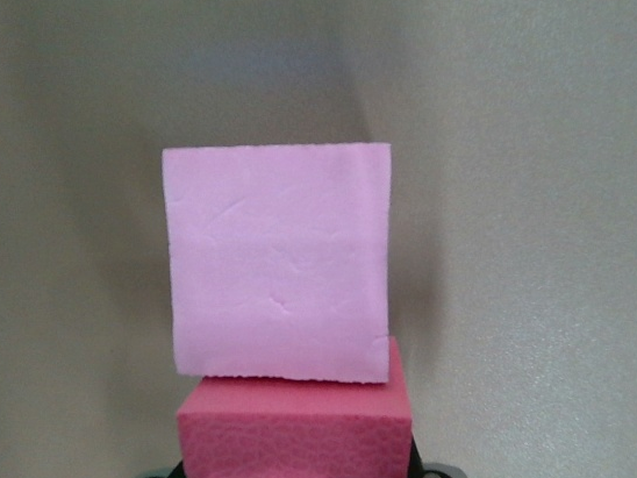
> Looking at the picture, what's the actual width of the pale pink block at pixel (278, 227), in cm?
Roughly 5.9 centimetres.
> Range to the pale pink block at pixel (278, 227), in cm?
Roughly 12.0 centimetres.
